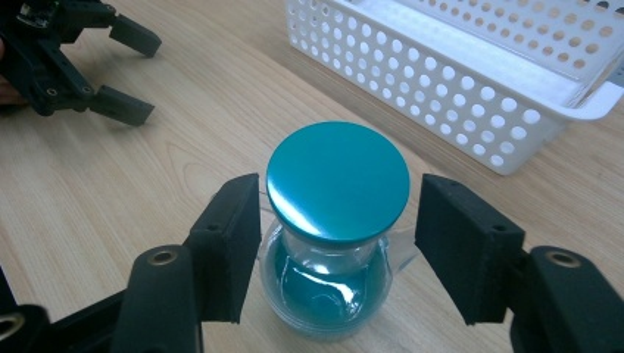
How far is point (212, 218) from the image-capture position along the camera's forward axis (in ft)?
0.25

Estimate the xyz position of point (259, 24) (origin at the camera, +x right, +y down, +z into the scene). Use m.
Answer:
(-0.058, -0.170, 0.356)

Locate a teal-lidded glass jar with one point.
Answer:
[337,221]

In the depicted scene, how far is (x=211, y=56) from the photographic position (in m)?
0.32

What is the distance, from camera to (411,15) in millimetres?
360

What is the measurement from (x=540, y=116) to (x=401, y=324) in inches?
5.65

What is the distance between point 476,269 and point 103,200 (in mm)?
243

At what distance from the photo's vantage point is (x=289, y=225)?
0.291ft

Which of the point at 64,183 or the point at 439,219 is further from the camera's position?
the point at 64,183

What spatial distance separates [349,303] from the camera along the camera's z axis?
135mm

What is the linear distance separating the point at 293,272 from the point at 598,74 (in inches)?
11.28

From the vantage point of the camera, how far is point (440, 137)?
25.2 cm

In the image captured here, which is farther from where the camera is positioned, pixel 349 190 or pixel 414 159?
pixel 414 159

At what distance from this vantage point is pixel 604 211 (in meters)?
0.22

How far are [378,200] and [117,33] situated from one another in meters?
0.32

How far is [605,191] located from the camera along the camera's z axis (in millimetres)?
229

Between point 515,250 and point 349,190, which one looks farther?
point 349,190

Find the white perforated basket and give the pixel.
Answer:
[471,81]

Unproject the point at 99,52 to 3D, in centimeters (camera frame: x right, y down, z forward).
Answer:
(-22.0, -12.9, 32.9)
